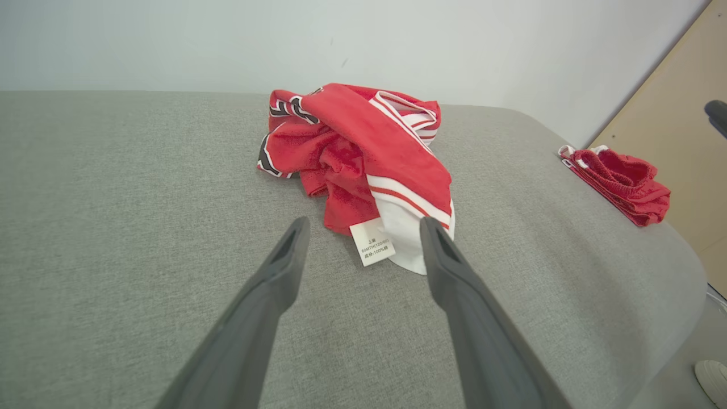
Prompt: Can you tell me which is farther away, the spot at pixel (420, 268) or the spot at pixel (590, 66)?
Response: spot at pixel (590, 66)

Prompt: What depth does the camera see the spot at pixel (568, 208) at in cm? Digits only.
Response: 33.7

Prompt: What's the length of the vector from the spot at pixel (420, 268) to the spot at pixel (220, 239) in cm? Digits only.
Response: 14.3

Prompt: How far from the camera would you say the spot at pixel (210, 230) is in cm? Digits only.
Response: 18.8

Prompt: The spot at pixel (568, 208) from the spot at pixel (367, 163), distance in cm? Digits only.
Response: 29.9

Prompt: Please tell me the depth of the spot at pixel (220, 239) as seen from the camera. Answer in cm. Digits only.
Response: 18.6

